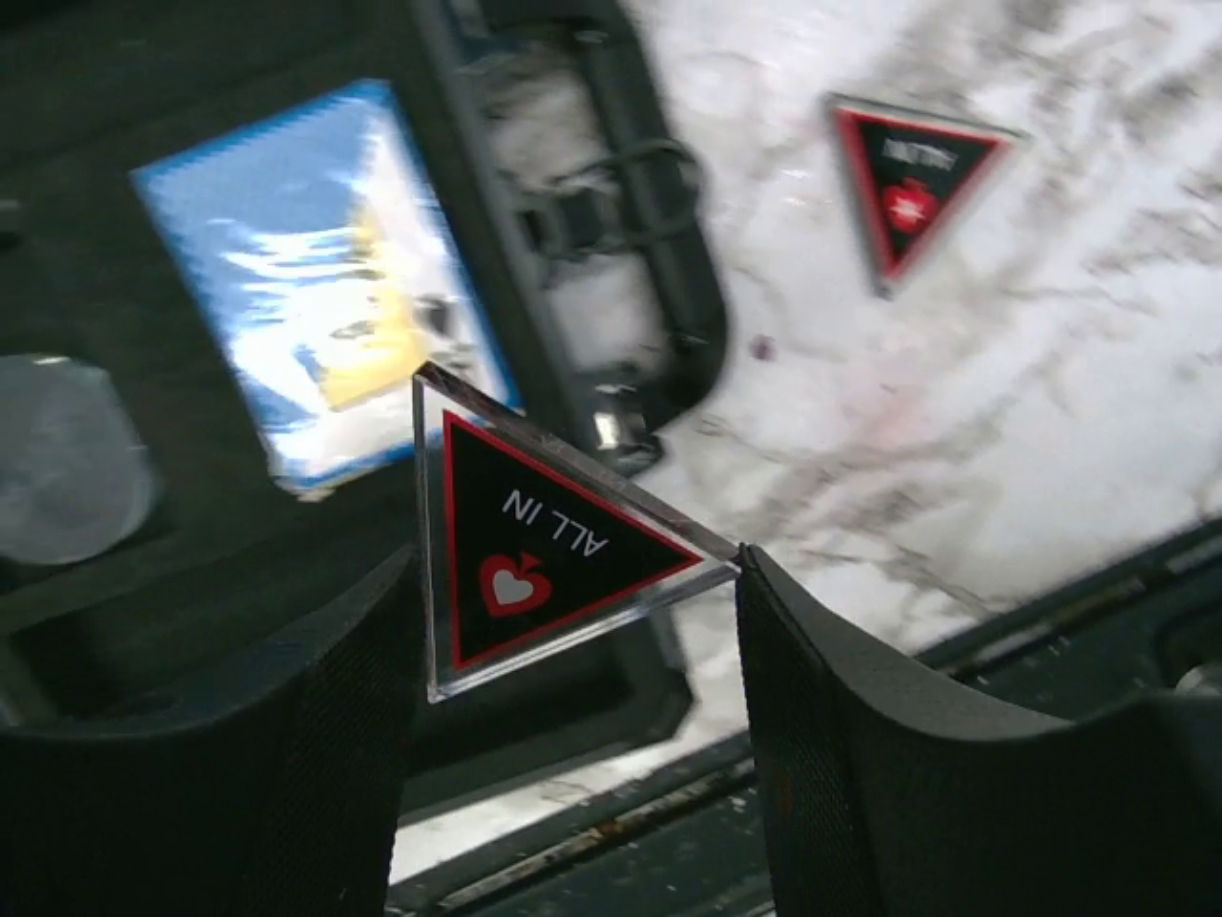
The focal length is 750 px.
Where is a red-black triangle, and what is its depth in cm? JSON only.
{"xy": [545, 554], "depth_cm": 13.9}
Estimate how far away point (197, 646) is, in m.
0.249
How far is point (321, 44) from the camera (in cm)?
19.2
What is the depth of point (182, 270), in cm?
20.0
